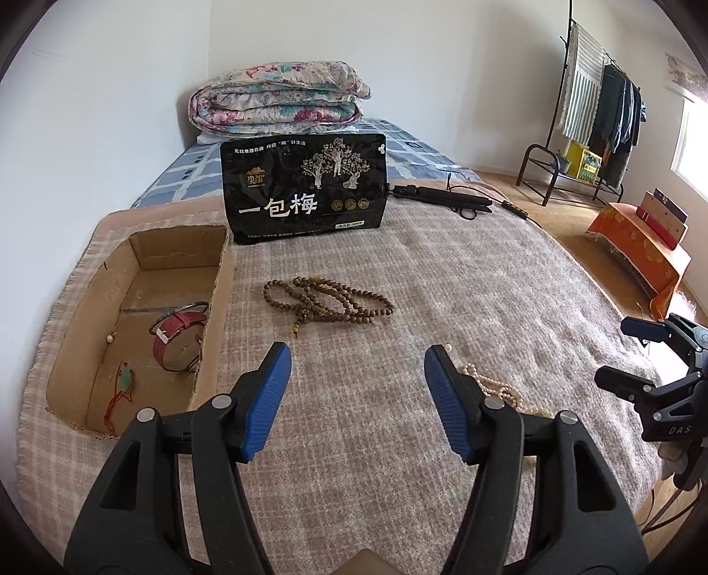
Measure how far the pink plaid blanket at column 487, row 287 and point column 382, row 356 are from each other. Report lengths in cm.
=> They're about 19.0 cm apart.
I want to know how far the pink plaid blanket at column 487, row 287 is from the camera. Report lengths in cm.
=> Its depth is about 34.5 cm.
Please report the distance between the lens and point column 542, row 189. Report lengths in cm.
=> The depth is 172.8 cm.
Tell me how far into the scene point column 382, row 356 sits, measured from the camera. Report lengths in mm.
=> Roughly 256 mm.
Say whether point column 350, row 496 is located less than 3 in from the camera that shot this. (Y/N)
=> N.
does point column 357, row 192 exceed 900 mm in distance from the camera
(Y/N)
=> N.
